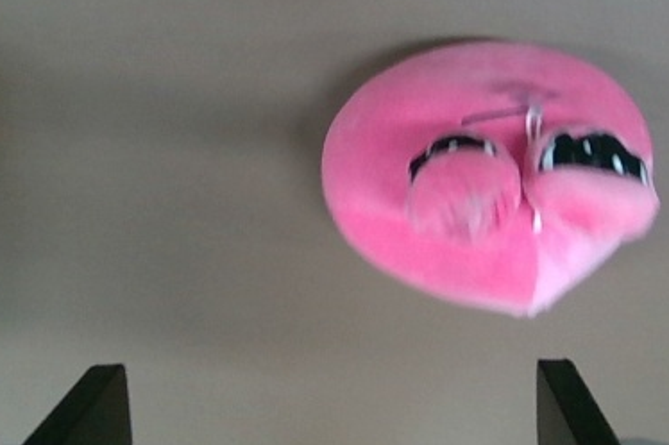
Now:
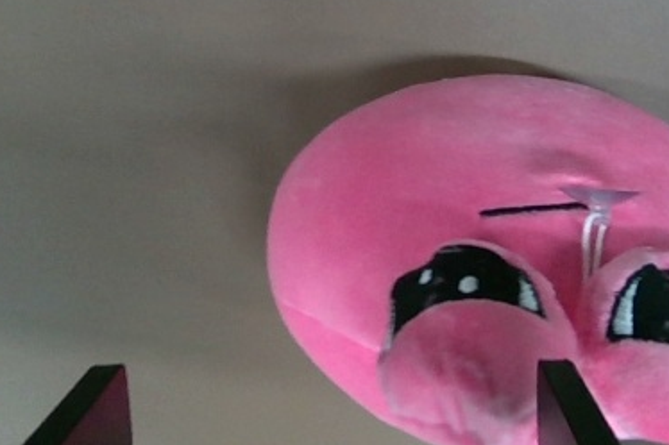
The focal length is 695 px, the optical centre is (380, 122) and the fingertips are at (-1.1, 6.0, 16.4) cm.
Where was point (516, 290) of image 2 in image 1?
[482, 146]
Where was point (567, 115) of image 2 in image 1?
[516, 60]
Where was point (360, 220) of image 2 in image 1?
[385, 138]
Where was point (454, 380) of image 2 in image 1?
[448, 192]
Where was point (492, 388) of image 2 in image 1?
[468, 189]
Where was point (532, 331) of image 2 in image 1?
[491, 163]
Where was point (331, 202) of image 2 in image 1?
[365, 132]
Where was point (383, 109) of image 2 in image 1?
[394, 71]
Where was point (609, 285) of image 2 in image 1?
[541, 144]
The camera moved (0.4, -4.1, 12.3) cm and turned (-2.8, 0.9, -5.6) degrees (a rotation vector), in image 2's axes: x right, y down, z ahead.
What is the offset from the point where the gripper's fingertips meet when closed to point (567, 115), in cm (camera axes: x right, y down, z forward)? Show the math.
Same point in image 1: (516, 60)
Lens distortion: small
With the camera's turn undone = (516, 60) rotated by (2.8, -0.9, 5.6) degrees = (512, 39)
Disparity in y = 39 - 115 = -76 px
Pixels from centre = 39 - 122 = -83 px
Depth = (focal length · move down - pixels from centre · move ahead) / disparity = (695 · (-4.1) - (-83) · 12.3) / (-76) = (-2849.5 - (-1020.9)) / (-76) = -1828.6 / (-76) = 24.1 cm
Right of the camera = (x - centre x) · depth / focal length = (567 - 380) · 24.1 / 695 = 6.5 cm
Down from the camera = (y - centre y) · depth / focal length = (115 - 122) · 24.1 / 695 = -0.2 cm
From the fingertips = (right, down, depth) - fingertips = (6.5, -0.2, 24.1) - (-1.1, 6.0, 16.4) = (7.6, -6.2, 7.7) cm
Would the fingertips close on that exact spot? no
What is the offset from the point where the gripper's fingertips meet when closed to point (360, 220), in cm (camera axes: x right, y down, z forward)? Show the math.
Same point in image 1: (385, 138)
Lens distortion: small
With the camera's turn undone = (385, 138) rotated by (2.8, -0.9, 5.6) degrees = (374, 104)
Disparity in y = 104 - 220 = -116 px
Pixels from centre = 104 - 122 = -18 px
Depth = (focal length · move down - pixels from centre · move ahead) / disparity = (695 · (-4.1) - (-18) · 12.3) / (-116) = (-2849.5 - (-221.4)) / (-116) = -2628.1 / (-116) = 22.7 cm
Right of the camera = (x - centre x) · depth / focal length = (360 - 380) · 22.7 / 695 = -0.7 cm
Down from the camera = (y - centre y) · depth / focal length = (220 - 122) · 22.7 / 695 = 3.2 cm
From the fingertips = (right, down, depth) - fingertips = (-0.7, 3.2, 22.7) - (-1.1, 6.0, 16.4) = (0.4, -2.8, 6.3) cm
Would the fingertips close on that exact spot? no
